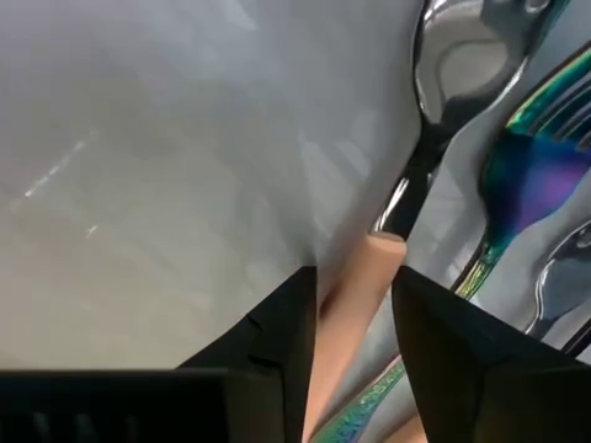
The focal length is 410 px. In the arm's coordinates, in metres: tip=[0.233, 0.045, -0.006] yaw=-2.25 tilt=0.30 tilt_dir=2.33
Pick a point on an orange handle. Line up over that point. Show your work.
Orange handle: pixel (351, 309)
Spot straight below the gripper: (363, 290)
Error right in the image ≈ -0.003 m
Error up in the image ≈ -0.006 m
Image right, in the arm's axes = (cos(yaw), sin(yaw)) = (cos(-2.25), sin(-2.25)) = (-0.628, -0.778)
Image up, in the arm's axes = (-sin(yaw), cos(yaw)) = (0.778, -0.628)
Move = error right × image right + error up × image up = -0.003 × (-0.628, -0.778) + (-0.006) × (0.778, -0.628) = (-0.003, 0.006) m
New position = tip + move = (0.233, 0.045) + (-0.003, 0.006) = (0.230, 0.051) m
Distance to move = √((-0.003)² + 0.006²) = 0.007 m
Lined up before moving (within 0.02 m)? 0.007 < 0.02, so yes
